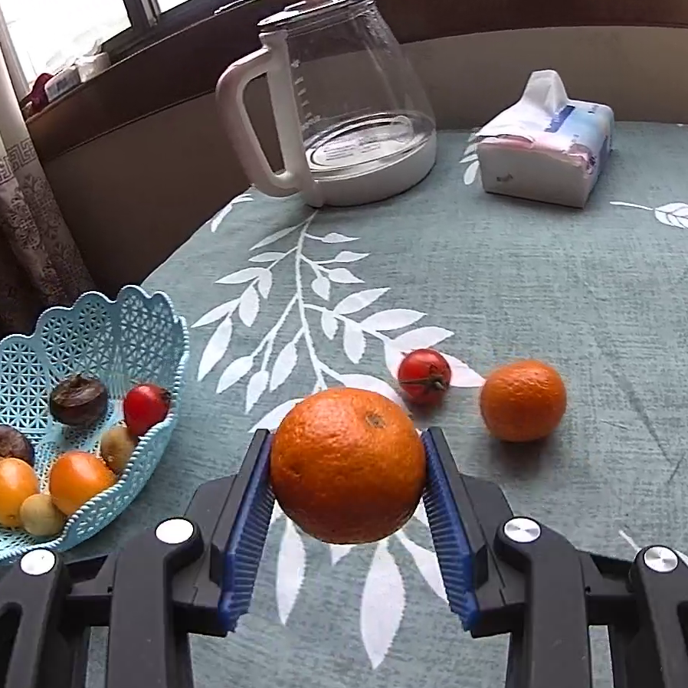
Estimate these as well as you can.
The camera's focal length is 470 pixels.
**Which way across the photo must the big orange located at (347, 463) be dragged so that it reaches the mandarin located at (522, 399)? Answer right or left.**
right

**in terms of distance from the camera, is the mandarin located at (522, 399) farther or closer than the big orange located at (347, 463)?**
farther

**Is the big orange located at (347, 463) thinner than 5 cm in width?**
Yes.

